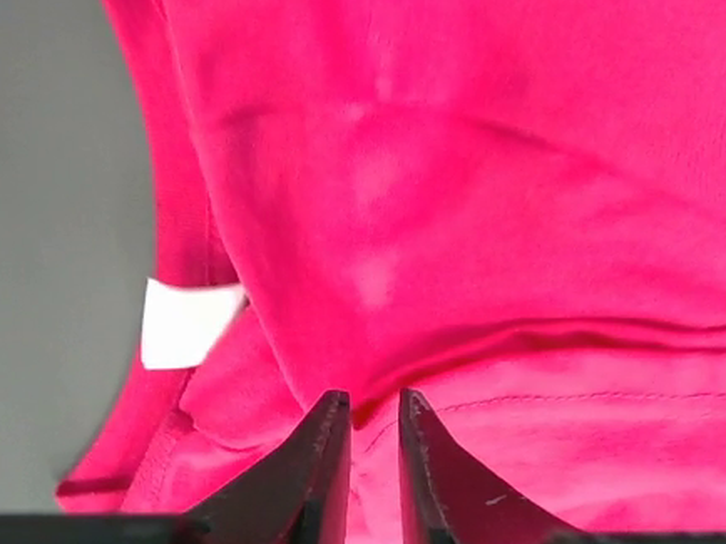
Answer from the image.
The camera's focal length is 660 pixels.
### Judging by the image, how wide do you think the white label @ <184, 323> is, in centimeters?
Roughly 2.1 cm.

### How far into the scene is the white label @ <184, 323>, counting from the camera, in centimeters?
It's about 16.9 cm away.

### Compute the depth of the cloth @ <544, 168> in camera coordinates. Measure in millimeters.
149 mm.

